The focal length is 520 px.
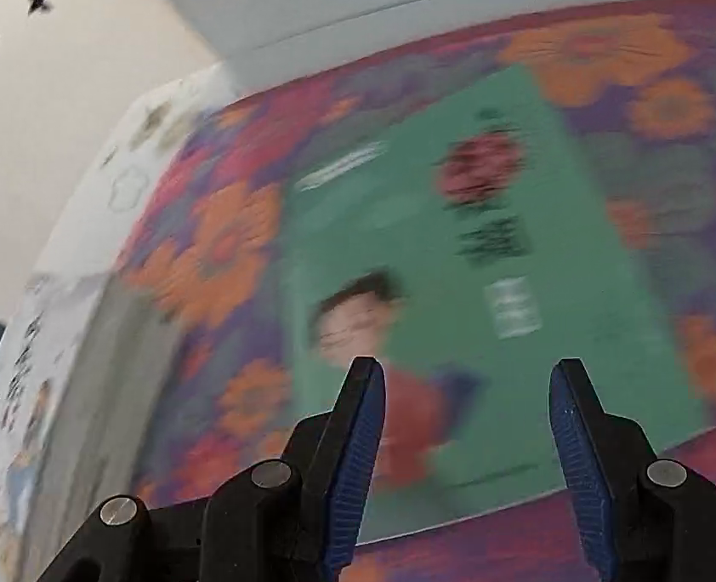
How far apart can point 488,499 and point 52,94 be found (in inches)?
67.29

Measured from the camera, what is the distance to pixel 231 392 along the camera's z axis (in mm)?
283

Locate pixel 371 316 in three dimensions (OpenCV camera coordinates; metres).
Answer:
(0.006, 0.012, 0.250)

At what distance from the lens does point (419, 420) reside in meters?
0.211

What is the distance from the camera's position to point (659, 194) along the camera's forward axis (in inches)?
7.51

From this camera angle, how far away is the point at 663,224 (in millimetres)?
184

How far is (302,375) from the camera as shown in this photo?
0.260 meters

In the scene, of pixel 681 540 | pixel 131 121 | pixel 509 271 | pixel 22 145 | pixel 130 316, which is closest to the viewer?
pixel 681 540

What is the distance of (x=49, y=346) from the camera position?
12.80 inches

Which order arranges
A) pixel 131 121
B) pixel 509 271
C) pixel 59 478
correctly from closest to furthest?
pixel 509 271, pixel 59 478, pixel 131 121

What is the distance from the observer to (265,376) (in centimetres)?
27.4

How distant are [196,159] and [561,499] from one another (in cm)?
41.5

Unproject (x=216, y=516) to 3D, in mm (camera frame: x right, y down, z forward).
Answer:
(-22, 34, 72)

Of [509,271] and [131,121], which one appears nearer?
[509,271]

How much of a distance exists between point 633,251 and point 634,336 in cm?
3.7

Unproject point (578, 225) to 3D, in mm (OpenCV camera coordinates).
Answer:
(93, -27, 207)

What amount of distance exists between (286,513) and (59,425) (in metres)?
0.259

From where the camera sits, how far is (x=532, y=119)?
0.249 metres

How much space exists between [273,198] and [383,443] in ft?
0.637

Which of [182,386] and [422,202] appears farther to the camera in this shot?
[182,386]

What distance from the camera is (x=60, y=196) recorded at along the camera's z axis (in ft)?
4.769

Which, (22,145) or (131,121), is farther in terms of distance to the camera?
(22,145)

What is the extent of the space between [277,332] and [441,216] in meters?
0.108
